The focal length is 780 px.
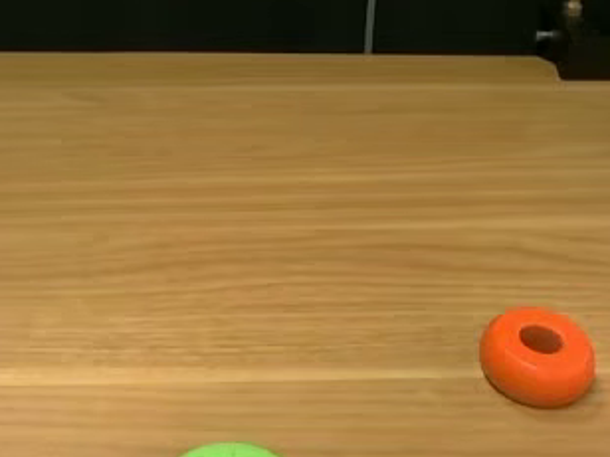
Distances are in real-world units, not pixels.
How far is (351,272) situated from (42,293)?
144 millimetres

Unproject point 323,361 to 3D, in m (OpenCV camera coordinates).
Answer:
(0.007, 0.054, 0.323)

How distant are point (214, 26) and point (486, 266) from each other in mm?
401

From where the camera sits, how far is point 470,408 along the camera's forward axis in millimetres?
306

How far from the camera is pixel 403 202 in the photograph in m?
0.429

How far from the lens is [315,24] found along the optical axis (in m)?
0.697

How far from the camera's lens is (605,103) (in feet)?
1.813

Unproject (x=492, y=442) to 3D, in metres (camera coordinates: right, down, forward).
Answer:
(0.068, 0.078, 0.292)

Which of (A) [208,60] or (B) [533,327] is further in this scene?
(A) [208,60]

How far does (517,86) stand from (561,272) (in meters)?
0.229

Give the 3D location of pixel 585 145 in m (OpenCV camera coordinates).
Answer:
(0.176, -0.053, 0.498)

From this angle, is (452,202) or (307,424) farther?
(452,202)

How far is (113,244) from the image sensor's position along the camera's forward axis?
38.1 centimetres

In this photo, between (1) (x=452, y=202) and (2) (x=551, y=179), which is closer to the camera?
(1) (x=452, y=202)

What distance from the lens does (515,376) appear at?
0.303m

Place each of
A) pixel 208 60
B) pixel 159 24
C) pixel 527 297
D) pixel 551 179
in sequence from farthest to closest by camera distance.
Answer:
pixel 159 24
pixel 208 60
pixel 551 179
pixel 527 297

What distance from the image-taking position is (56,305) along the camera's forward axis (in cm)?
34.1

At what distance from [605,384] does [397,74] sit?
0.319 m

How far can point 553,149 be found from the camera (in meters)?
0.493

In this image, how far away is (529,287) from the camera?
371mm

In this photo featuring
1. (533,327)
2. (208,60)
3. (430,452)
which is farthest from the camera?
(208,60)

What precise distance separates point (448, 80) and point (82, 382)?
377 millimetres

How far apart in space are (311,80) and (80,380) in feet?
1.058
